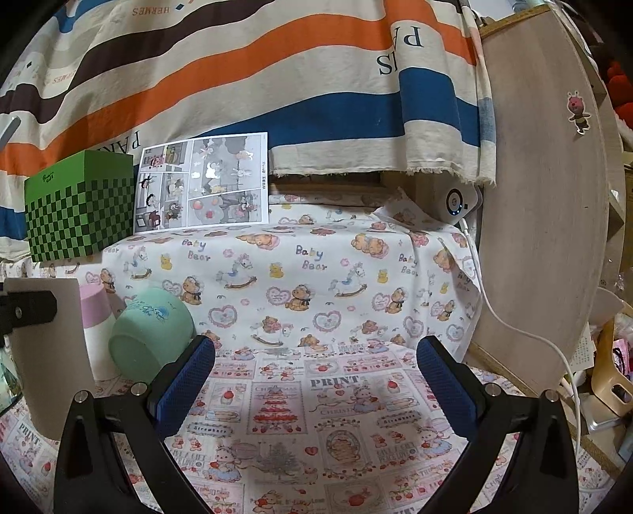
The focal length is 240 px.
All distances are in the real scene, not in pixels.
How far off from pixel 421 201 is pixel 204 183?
367 mm

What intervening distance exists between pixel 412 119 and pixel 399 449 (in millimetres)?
307

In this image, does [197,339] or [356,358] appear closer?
[197,339]

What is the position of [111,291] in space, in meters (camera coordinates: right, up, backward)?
(-0.273, -0.033, -0.238)

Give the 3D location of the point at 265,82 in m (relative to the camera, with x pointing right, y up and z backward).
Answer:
(-0.078, 0.284, -0.289)

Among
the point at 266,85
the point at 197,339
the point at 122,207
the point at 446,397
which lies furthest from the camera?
the point at 266,85

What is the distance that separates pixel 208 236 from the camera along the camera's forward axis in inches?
10.69

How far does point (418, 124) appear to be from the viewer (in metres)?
0.196

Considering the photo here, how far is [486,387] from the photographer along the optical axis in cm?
6.1

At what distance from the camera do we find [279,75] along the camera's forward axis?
0.272m

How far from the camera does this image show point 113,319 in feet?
0.714

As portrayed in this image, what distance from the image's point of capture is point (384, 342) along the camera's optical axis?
319 mm

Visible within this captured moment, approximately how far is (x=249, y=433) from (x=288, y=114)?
393mm

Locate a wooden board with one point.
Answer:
(546, 222)

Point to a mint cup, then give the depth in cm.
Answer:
[152, 336], 19.3 cm

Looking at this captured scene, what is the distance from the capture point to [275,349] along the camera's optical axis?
0.303m

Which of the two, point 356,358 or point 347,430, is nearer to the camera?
point 347,430

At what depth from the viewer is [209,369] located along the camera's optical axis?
3.84 inches

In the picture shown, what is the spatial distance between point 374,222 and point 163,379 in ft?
1.038
